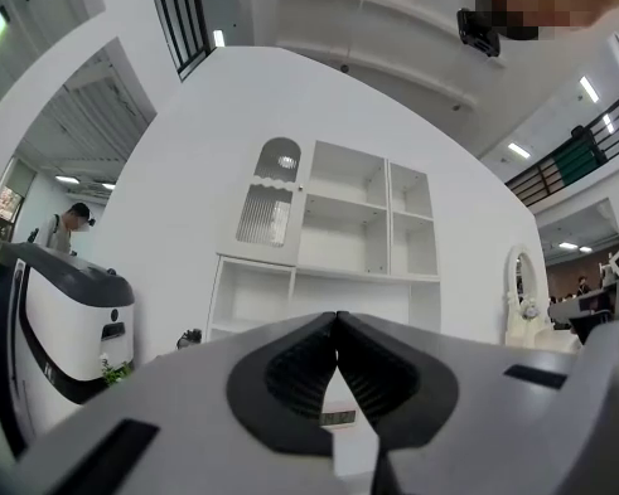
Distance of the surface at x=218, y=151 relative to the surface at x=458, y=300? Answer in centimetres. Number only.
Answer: 185.5
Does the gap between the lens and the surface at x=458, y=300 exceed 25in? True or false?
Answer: True
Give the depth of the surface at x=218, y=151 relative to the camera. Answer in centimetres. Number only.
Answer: 112.2
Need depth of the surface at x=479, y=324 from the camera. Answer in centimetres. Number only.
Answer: 98.5
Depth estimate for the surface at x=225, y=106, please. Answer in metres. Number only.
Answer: 1.230
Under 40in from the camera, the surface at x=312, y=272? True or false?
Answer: True
